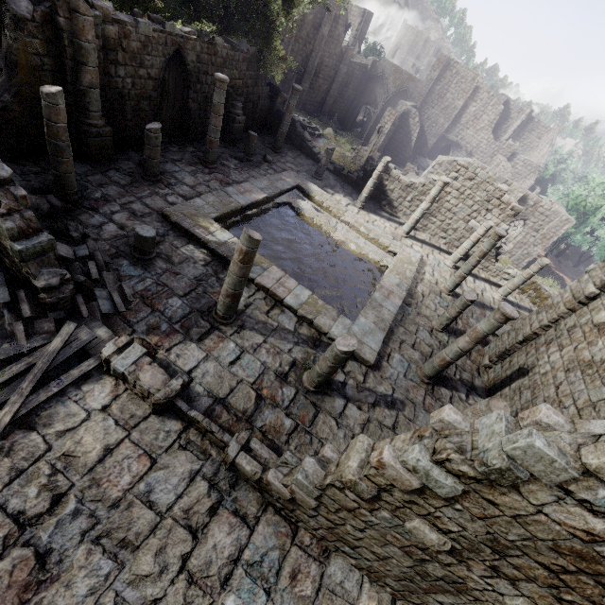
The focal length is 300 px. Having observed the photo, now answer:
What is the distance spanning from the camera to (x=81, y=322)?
7.51 m

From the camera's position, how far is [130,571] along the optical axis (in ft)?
17.1

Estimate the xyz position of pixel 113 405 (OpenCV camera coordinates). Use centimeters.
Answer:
(-421, 229, 675)

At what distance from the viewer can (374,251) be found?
56.3ft

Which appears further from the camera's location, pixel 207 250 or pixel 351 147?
pixel 351 147

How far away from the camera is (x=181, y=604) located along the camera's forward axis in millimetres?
5207

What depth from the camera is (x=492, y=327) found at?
9.24 m

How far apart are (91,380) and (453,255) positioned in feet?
62.5

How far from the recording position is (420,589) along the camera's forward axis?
571cm

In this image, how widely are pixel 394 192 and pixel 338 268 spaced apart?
32.6 feet

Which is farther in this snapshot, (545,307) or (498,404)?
(545,307)

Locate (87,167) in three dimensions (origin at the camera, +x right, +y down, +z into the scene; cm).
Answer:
(-837, -524, 1177)

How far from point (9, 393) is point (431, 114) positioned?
5314 cm

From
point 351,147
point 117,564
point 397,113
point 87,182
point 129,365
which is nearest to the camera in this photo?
point 117,564

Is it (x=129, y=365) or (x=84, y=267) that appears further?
(x=84, y=267)

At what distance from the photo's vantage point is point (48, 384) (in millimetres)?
6395

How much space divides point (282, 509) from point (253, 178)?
15244 millimetres

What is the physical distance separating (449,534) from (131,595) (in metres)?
5.26

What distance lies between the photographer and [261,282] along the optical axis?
1078 centimetres

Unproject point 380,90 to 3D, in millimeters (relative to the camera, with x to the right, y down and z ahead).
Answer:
(11368, -30935, 44094)

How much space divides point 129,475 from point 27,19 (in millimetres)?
12642

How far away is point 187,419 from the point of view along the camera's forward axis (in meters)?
6.95

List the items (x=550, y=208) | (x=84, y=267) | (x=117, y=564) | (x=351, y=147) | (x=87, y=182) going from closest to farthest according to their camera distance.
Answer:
1. (x=117, y=564)
2. (x=84, y=267)
3. (x=87, y=182)
4. (x=550, y=208)
5. (x=351, y=147)
